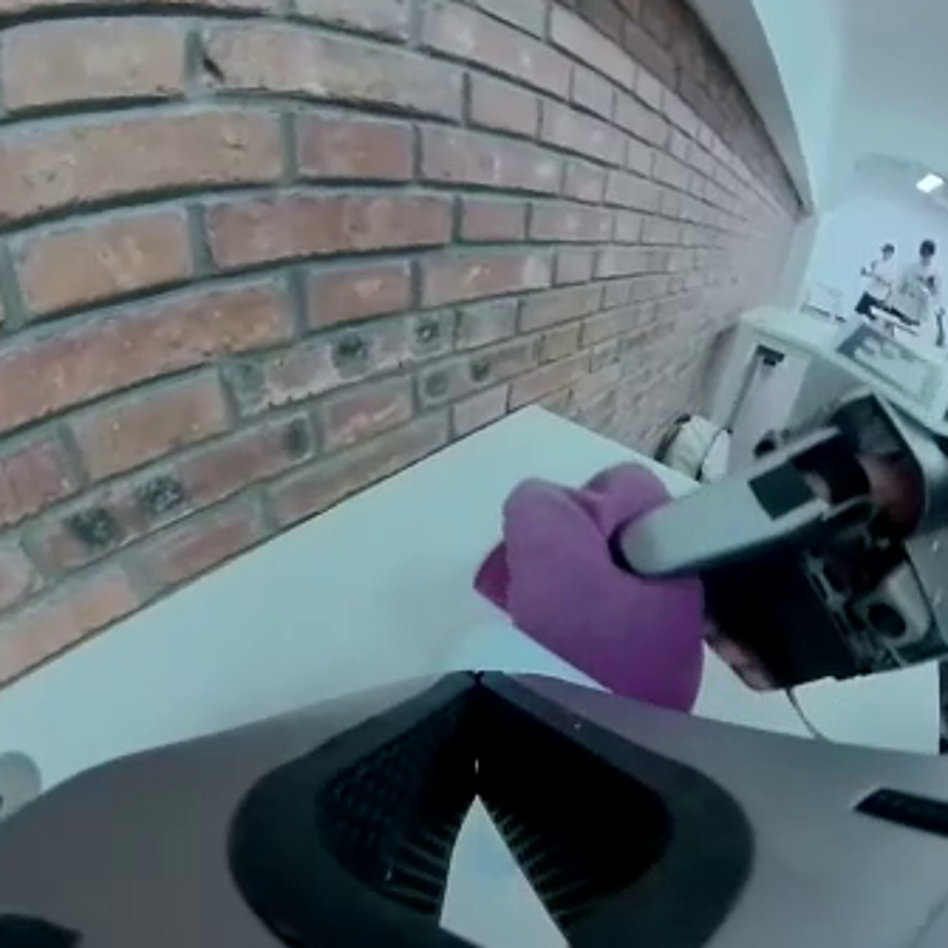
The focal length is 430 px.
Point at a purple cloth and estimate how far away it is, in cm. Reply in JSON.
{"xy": [626, 632], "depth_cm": 14.4}
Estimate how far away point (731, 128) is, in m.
0.862
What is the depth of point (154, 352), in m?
0.245
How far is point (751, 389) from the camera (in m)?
1.687
